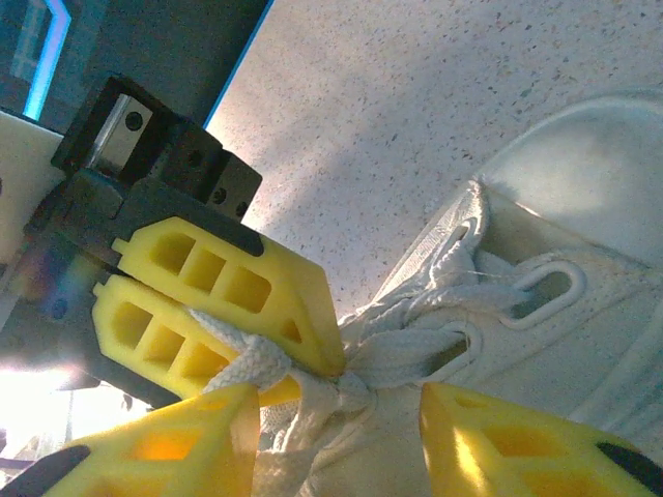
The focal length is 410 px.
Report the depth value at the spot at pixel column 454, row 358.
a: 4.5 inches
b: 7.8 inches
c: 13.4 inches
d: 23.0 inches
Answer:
a
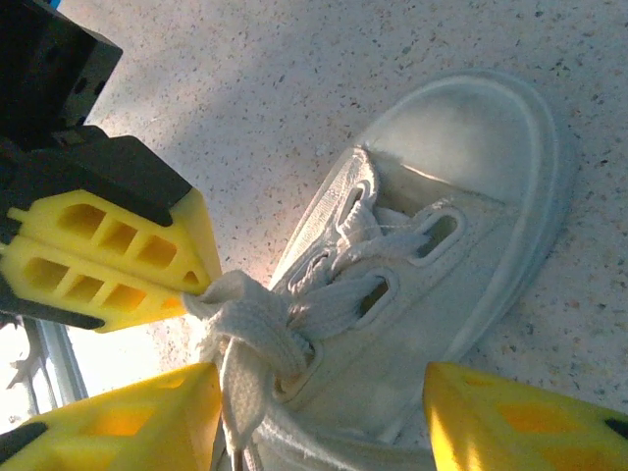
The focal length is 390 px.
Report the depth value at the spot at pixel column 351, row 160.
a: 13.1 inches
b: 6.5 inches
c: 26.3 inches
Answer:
b
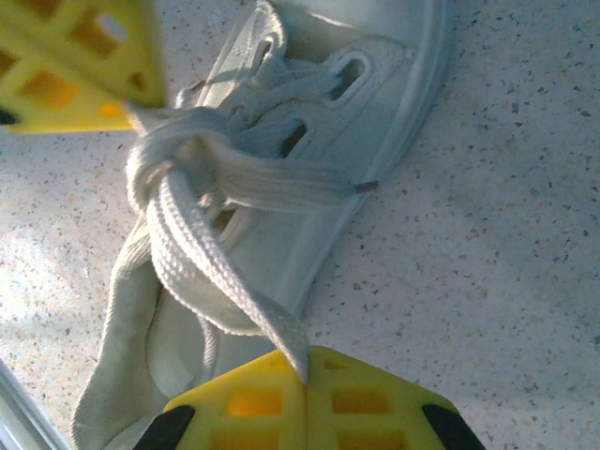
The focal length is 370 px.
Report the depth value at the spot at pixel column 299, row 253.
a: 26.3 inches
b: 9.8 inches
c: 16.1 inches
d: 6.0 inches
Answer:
d
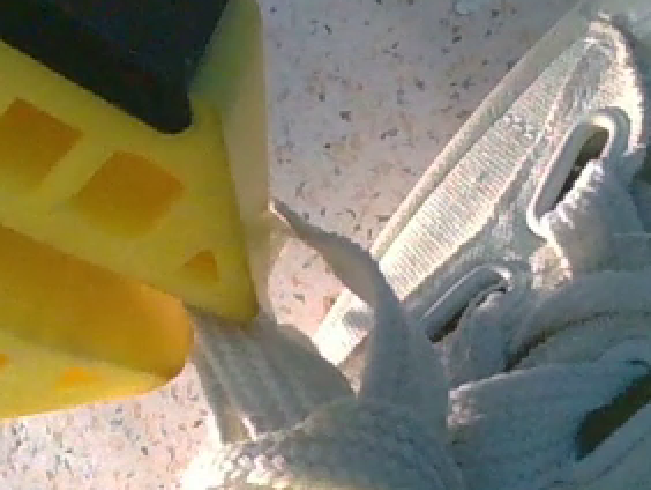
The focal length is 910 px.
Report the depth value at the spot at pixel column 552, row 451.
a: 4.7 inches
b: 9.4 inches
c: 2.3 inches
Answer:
a
